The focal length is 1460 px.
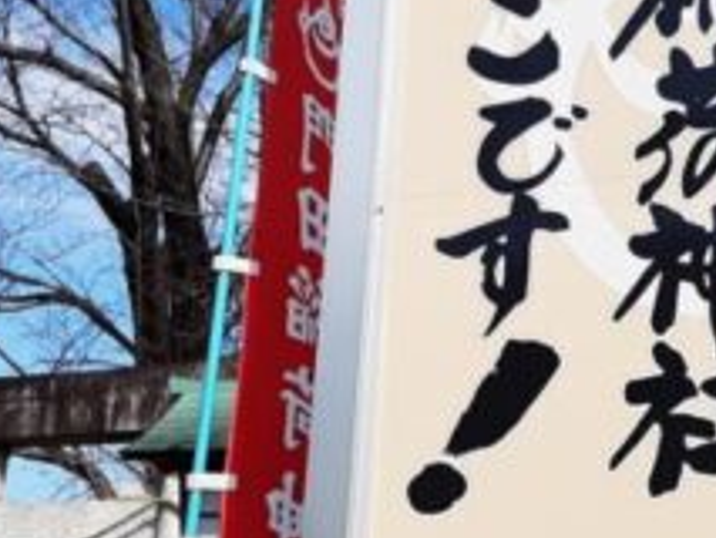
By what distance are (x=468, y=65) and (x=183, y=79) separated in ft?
32.5

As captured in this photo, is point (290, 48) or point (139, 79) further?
point (139, 79)

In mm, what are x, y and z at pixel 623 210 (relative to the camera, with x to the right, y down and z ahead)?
(529, -117, 2868)

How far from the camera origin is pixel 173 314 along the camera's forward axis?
40.6ft

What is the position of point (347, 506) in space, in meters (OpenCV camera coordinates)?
(-0.02, 0.46, 2.88)

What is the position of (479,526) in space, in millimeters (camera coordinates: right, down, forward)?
(231, 487, 2785)

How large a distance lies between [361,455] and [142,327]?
9.58 meters

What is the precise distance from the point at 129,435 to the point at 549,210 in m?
6.88

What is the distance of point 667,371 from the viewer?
2.73 m

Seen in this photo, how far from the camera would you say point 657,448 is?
8.82 ft

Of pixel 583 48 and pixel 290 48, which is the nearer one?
pixel 583 48

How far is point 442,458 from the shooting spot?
2.87 m

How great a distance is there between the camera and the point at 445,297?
9.78 feet

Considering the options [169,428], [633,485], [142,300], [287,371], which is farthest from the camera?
[142,300]

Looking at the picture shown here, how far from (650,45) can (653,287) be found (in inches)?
20.5

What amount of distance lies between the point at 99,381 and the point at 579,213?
711cm

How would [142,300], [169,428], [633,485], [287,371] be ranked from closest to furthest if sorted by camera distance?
1. [633,485]
2. [287,371]
3. [169,428]
4. [142,300]

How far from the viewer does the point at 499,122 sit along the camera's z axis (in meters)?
3.05

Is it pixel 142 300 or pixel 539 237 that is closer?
pixel 539 237

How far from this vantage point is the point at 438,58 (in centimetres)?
316

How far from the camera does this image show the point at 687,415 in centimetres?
268

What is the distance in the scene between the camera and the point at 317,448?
2.96m

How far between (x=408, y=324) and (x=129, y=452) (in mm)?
6293
